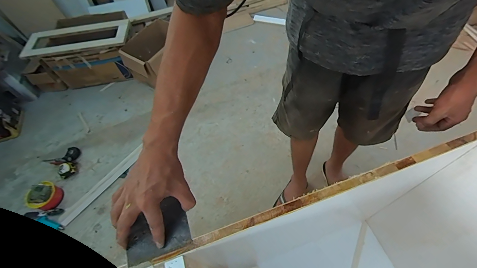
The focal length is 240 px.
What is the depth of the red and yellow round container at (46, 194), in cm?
117.6
